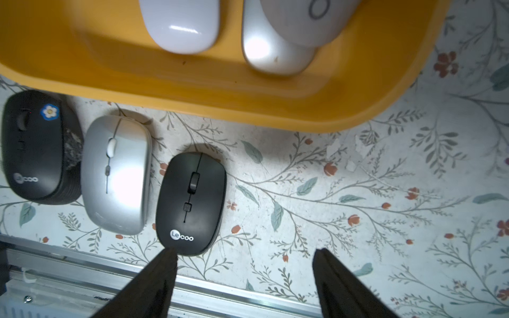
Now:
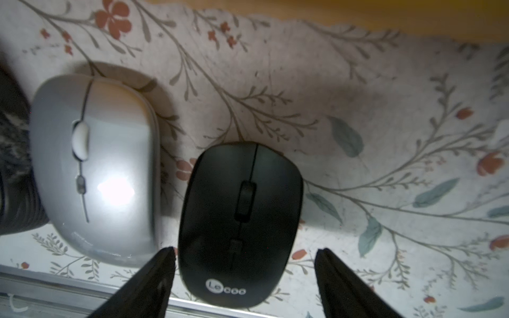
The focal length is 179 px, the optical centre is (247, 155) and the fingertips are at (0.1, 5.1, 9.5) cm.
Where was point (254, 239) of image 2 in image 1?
[198, 204]
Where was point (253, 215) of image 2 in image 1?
[197, 190]
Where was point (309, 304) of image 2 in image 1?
[247, 272]
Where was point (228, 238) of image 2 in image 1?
[183, 203]
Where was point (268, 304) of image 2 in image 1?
[218, 272]
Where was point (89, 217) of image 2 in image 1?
[108, 190]
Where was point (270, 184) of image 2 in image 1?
[207, 174]
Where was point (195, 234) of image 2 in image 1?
[165, 202]
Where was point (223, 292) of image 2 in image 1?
[180, 238]
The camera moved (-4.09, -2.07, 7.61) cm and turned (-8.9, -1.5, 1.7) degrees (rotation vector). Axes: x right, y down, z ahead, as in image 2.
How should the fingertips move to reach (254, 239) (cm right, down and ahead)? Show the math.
Same point in image 1: (198, 204)
Lens distortion: small
Without the rotation = (198, 204) rotated by (8.9, 1.5, -1.7) degrees = (205, 176)
Shift in y = 176 - 239 = -63 px
Pixels from centre = 176 - 155 = 21 px
Depth = (focal length × move down - pixels from centre × move ahead) / shift = (179 × (-2.07) - 21 × 7.61) / (-63) = (-370.53 - 159.81) / (-63) = -530.34 / (-63) = 8.4 cm
Right of the camera ≈ 0.4 cm
Down from the camera ≈ 3.7 cm
Offset = (right, down, depth) - fingertips = (0.4, 3.7, 8.4) - (0.1, 5.1, 9.5) = (0.3, -1.4, -1.1) cm
Would closing now pinch that exact spot? maybe
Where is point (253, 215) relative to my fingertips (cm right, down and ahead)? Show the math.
Same point in image 1: (197, 190)
Lens distortion: small
Without the rotation = (197, 190) rotated by (8.9, 1.5, -1.7) degrees = (204, 163)
Shift in y = 163 - 215 = -52 px
Pixels from centre = 163 - 155 = 8 px
Depth = (focal length × move down - pixels from centre × move ahead) / shift = (179 × (-2.07) - 8 × 7.61) / (-52) = (-370.53 - 60.88) / (-52) = -431.41 / (-52) = 8.3 cm
Right of the camera ≈ 0.3 cm
Down from the camera ≈ 2.6 cm
Offset = (right, down, depth) - fingertips = (0.3, 2.6, 8.3) - (0.1, 5.1, 9.5) = (0.2, -2.5, -1.2) cm
Would closing now pinch that exact spot? no
